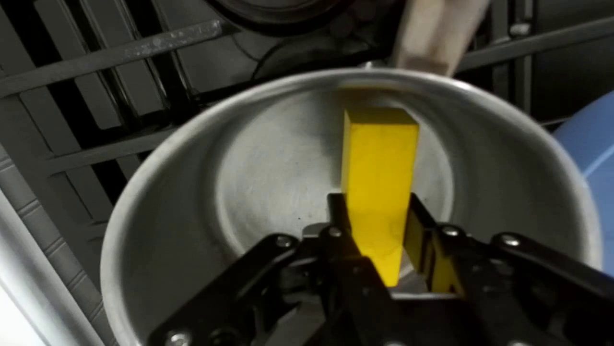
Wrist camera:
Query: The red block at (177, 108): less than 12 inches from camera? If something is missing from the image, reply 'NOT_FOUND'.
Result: NOT_FOUND
Query: For this image, is the point at (120, 150) less than 4 inches away from the camera?
Result: No
Query: Does the point at (501, 28) appear deeper in the image than the point at (111, 99)?
Result: No
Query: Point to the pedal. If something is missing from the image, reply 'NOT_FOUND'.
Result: NOT_FOUND
Query: Calculate the distance from the point at (123, 297) to the yellow rectangular block at (382, 168). (Unit: inches) Number only. If something is missing from the image, reply 'NOT_FOUND'.
Result: 4.9
